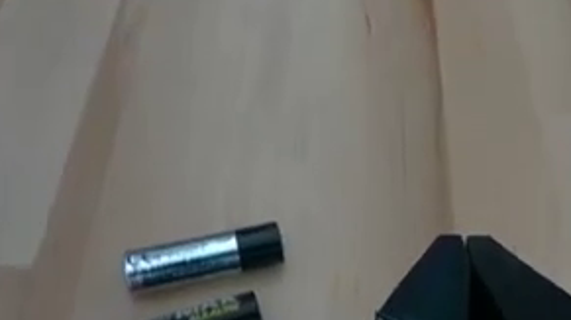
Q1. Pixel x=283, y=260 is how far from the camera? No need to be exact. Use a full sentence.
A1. The z-distance from the camera to pixel x=283, y=260 is 21 cm.

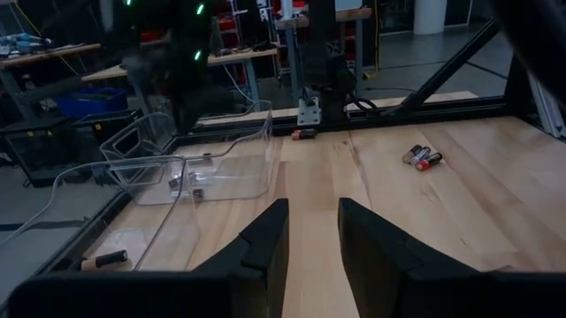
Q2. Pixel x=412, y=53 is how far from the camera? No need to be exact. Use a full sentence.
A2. The z-distance from the camera to pixel x=412, y=53 is 424 cm.

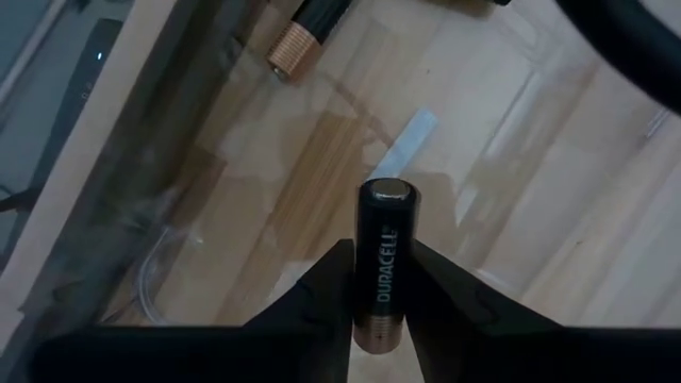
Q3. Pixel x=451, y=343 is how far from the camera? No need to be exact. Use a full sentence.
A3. The z-distance from the camera to pixel x=451, y=343 is 7 cm.

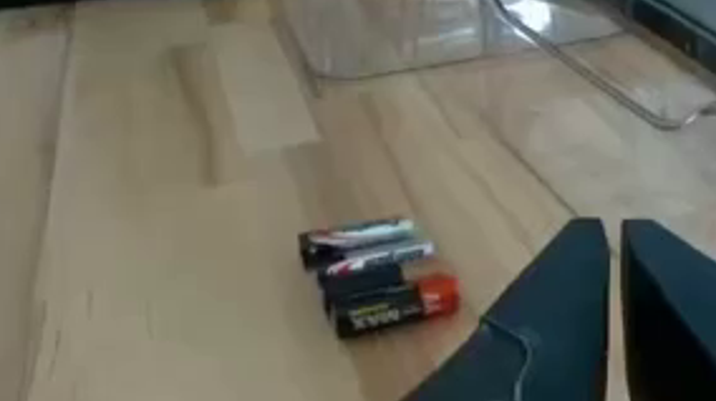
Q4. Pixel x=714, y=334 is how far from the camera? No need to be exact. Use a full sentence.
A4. The z-distance from the camera to pixel x=714, y=334 is 7 cm.

